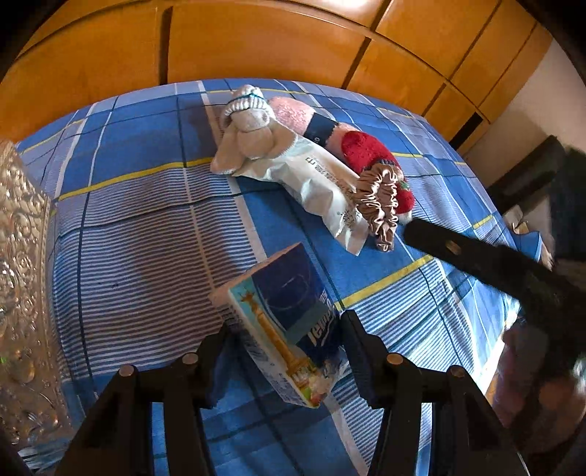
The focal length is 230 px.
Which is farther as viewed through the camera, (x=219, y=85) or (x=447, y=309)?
(x=219, y=85)

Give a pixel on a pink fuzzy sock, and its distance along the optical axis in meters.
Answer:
(293, 114), 0.202 meters

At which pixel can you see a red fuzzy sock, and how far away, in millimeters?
(370,157), 204 millimeters

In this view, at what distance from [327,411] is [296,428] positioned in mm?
22

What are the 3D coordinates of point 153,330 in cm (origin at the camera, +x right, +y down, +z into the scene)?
(-8.1, 4.4, 10.9)

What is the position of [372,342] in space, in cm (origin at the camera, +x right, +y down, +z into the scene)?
(3.4, 3.6, 8.4)

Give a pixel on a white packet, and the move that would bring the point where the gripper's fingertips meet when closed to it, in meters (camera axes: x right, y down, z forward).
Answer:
[322, 183], offset (0.024, -0.089, 0.033)

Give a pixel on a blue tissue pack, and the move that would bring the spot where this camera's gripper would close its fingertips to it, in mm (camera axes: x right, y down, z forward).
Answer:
(282,322), offset (-3, -7, -41)

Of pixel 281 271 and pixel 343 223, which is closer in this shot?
pixel 281 271

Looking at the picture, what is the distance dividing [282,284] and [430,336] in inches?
5.98

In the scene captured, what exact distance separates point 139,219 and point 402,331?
0.218 meters

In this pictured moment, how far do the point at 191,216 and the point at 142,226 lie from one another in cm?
3.9

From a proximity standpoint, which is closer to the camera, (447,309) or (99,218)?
(99,218)

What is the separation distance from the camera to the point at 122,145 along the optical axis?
160mm

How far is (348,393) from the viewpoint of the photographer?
0.121 metres

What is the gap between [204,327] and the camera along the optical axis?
0.121 m

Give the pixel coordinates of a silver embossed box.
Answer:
(22,275)

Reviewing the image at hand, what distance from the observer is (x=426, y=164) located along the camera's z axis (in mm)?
319

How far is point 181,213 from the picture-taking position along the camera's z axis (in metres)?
0.151

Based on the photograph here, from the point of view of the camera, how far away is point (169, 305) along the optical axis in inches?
4.72

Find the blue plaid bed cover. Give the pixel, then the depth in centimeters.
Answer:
(139, 227), 13.5 centimeters

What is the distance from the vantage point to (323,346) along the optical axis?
0.329 ft

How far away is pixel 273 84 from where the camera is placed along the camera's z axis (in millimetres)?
297
